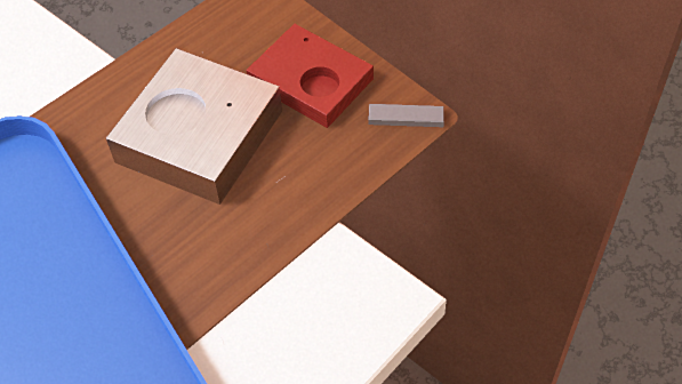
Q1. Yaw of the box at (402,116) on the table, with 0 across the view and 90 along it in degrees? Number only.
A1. 3

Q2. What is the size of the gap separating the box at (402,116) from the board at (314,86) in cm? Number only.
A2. 1.6

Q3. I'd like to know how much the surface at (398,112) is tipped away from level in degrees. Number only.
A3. 0

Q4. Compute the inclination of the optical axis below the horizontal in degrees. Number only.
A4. 55

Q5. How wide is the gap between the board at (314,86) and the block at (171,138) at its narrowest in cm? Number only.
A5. 0.7

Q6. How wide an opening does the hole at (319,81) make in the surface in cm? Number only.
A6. 3.2

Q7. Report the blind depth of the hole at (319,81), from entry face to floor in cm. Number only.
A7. 1.1

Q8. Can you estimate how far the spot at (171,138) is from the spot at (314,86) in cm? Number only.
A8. 13.2

